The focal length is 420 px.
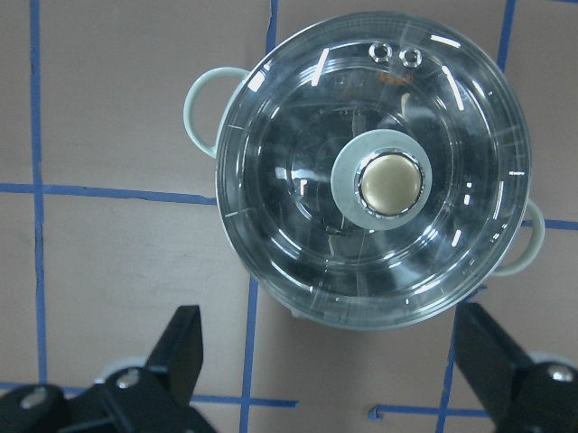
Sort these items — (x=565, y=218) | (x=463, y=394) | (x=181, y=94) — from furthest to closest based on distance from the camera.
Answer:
(x=463, y=394)
(x=565, y=218)
(x=181, y=94)

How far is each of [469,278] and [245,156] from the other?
0.203 meters

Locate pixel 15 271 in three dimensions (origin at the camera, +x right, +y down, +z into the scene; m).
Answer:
(-0.312, 0.064, 0.469)

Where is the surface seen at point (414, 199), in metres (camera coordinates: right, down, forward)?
(0.073, -0.009, 0.264)

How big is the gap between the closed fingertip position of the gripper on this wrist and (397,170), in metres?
0.132

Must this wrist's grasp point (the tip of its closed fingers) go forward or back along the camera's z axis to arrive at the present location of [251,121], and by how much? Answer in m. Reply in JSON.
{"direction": "forward", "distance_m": 0.169}

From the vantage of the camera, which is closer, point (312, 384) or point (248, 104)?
point (248, 104)

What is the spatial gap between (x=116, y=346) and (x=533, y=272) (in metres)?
0.486

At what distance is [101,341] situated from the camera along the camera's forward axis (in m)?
0.486

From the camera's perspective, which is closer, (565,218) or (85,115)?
(85,115)

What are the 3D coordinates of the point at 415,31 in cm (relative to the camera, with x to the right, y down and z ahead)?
(8.3, -12.8, 29.3)

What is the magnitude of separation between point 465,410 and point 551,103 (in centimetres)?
36.9

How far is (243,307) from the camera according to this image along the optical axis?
1.580 ft

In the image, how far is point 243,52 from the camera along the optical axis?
1.414ft

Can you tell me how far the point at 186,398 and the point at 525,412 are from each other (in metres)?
0.090

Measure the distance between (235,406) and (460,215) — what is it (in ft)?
1.129

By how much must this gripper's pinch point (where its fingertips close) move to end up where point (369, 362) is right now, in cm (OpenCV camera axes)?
(7.5, 13.5, 33.8)

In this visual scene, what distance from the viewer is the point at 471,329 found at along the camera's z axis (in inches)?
5.11

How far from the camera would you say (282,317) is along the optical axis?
485 millimetres

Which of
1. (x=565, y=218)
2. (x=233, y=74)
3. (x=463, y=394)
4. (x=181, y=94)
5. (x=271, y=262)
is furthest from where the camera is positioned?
(x=463, y=394)

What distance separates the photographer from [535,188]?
1.517 ft

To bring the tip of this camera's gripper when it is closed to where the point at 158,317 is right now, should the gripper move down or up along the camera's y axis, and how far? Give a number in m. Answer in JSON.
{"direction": "down", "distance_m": 0.078}

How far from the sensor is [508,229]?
328mm

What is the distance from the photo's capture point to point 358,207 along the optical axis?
275 millimetres

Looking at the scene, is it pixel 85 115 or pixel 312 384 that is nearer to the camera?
pixel 85 115

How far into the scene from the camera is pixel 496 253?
1.083 feet

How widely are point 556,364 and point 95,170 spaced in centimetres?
45.1
